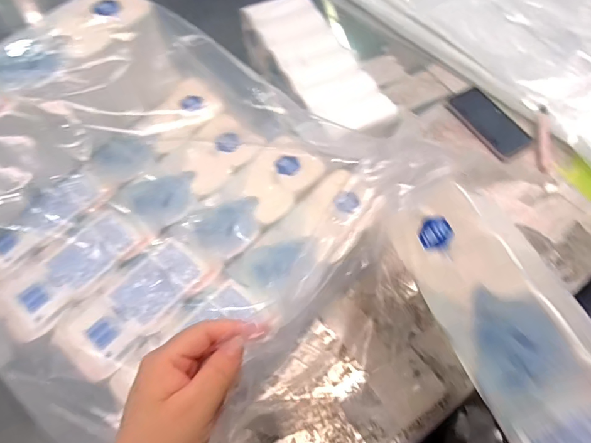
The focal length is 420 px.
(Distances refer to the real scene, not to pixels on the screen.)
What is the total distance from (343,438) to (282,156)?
14.83 inches

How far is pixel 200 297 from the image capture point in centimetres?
48.0

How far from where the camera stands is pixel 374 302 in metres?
0.588

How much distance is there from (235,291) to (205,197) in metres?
0.135

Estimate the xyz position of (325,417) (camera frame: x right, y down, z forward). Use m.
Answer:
(0.039, 0.253, 0.527)

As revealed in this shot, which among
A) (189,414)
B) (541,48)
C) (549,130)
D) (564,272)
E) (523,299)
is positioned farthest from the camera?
(541,48)

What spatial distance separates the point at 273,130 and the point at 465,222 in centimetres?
32.0

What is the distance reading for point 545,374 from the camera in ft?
1.025

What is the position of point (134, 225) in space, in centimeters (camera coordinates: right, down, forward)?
(-19.9, 0.6, 53.0)

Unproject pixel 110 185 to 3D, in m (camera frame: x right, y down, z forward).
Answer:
(-0.239, -0.046, 0.558)

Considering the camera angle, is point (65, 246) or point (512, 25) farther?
point (512, 25)

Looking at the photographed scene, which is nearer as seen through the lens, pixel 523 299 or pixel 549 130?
pixel 523 299

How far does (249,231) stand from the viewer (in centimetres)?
52.4

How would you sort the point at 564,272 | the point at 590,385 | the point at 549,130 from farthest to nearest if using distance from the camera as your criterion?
1. the point at 549,130
2. the point at 564,272
3. the point at 590,385

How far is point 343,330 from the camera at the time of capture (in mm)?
585

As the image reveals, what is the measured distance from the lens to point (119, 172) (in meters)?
0.564

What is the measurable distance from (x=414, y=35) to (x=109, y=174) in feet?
2.148

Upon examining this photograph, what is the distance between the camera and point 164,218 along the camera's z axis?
0.534m

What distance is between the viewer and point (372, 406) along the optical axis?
0.531 meters

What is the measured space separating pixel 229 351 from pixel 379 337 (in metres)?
0.346

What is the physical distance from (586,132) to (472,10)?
0.376 metres

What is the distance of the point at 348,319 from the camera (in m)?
0.596

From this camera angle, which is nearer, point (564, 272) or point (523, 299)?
point (523, 299)
